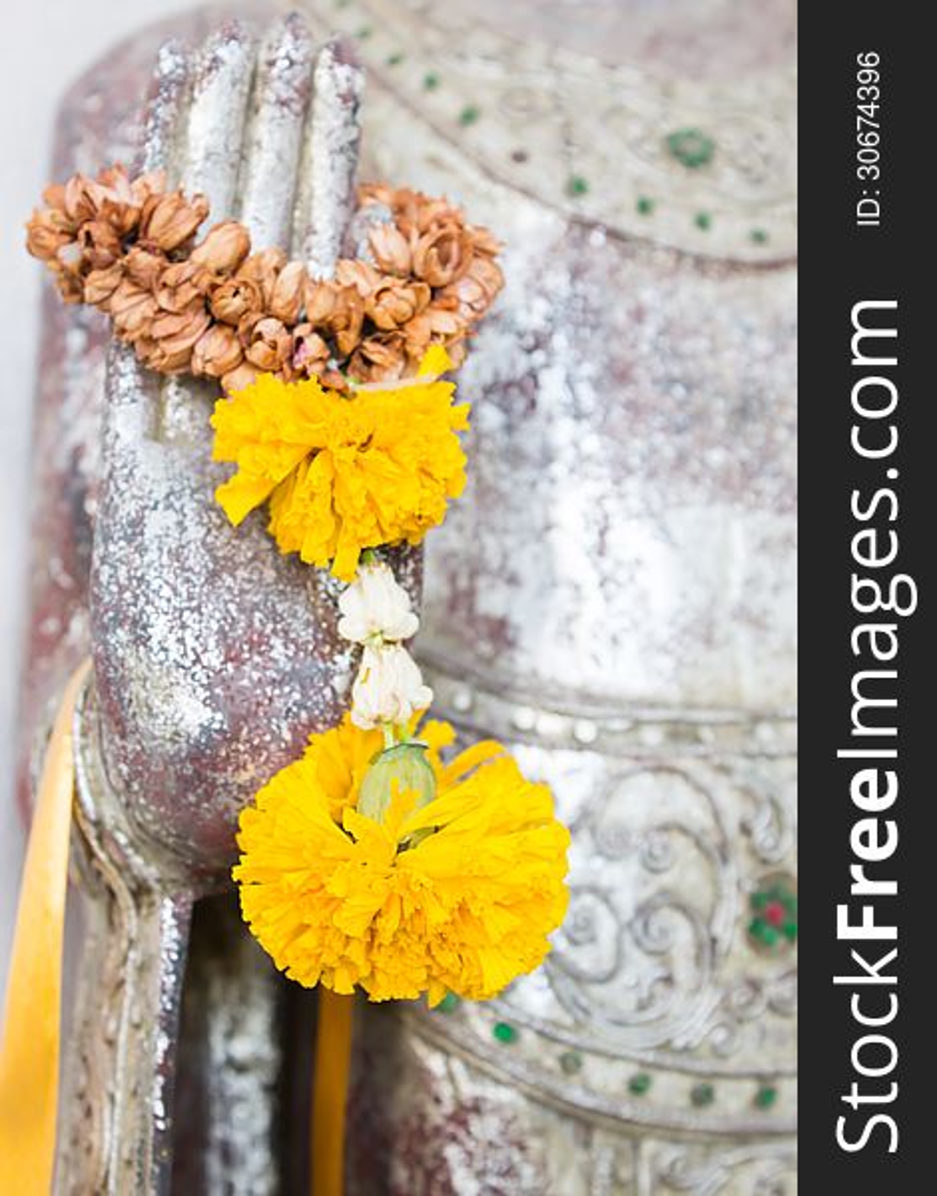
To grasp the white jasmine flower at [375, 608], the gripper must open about 0.5 inches.
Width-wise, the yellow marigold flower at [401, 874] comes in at 2.3 inches.
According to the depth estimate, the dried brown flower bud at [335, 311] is 22.4 inches from the camera.
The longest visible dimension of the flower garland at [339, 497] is 6.1 inches.
